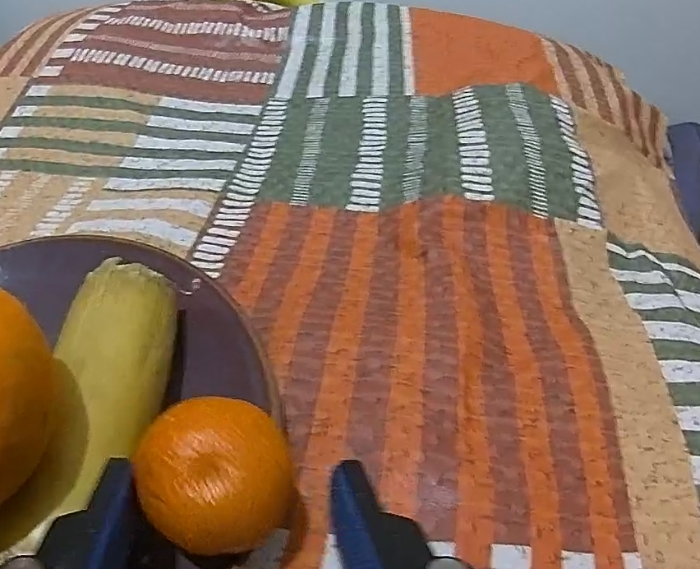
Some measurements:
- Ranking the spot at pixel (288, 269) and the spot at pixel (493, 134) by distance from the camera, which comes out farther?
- The spot at pixel (493, 134) is further.
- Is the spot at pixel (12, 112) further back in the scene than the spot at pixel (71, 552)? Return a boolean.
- True
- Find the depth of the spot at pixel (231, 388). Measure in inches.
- The camera is 5.9 in from the spot at pixel (231, 388).
